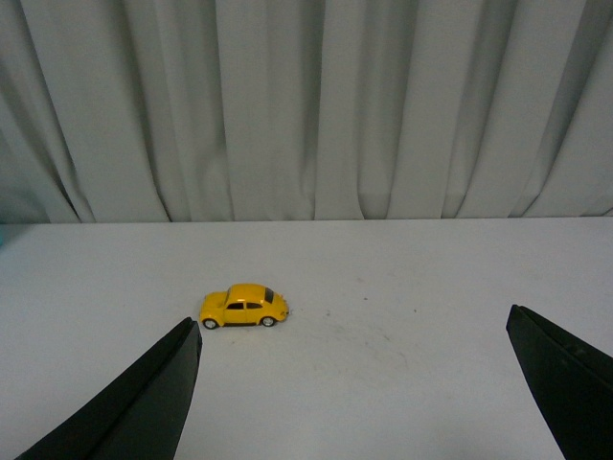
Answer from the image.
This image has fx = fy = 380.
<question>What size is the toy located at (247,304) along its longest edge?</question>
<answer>9.8 centimeters</answer>
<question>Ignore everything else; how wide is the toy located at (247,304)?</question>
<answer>4.8 centimeters</answer>
